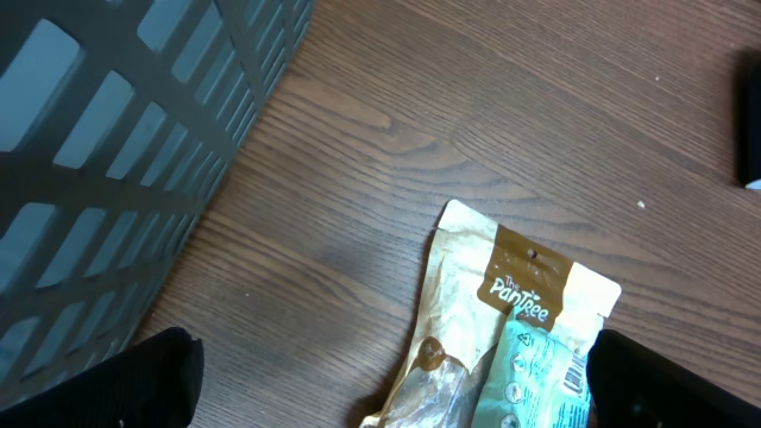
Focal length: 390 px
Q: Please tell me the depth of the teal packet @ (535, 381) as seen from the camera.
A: The teal packet @ (535, 381) sits about 25 centimetres away.
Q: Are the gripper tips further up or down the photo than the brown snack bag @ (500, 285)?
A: In the photo, the gripper tips appear further down.
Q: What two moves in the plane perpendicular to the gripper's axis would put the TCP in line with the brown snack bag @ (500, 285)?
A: To line the gripper up with the brown snack bag @ (500, 285) in its own frame, it should move 9 centimetres to the right and 10 centimetres down.
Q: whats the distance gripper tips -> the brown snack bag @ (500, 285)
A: Looks like 20 centimetres.
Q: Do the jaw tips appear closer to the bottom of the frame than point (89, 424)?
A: No.
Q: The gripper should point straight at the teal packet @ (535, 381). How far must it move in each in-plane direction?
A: Roughly 10 centimetres to the right and 14 centimetres down.
